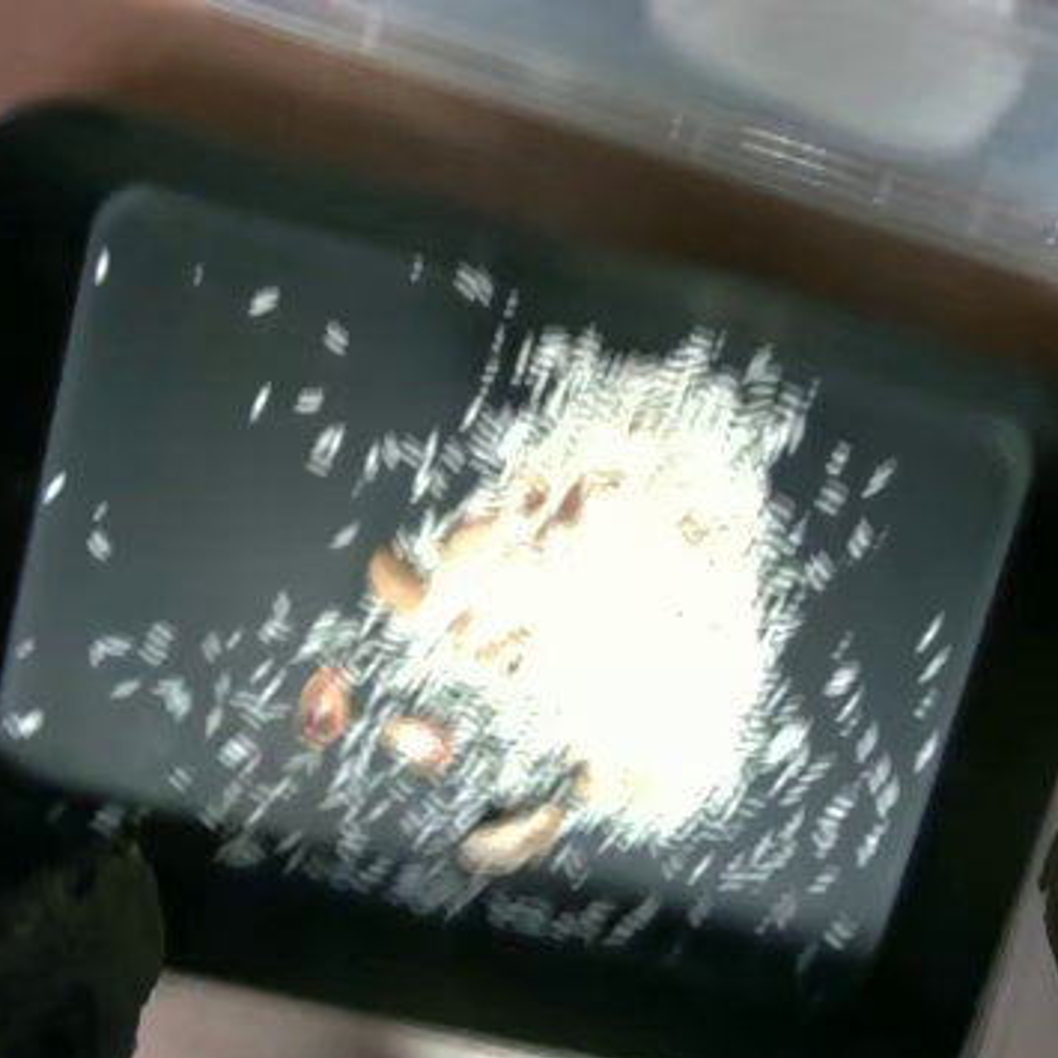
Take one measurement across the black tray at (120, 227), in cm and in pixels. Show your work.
Real size: about 20.6 cm
Edge pixels: (399, 1014), (571, 246)
Size in pixels = sqrt((571 - 399)^2 + (1014 - 246)^2) = 787 px
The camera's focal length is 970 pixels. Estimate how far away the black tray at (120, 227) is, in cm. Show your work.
Distance from the camera = focal length * real size / size in pixels = 970 * 20.6 / 787 = 25.4 cm
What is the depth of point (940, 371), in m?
0.238
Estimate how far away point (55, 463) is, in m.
0.245
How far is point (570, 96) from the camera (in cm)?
23.6
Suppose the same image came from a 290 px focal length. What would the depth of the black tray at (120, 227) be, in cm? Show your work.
Distance from the camera = focal length * real size / size in pixels = 290 * 20.6 / 787 = 7.6 cm
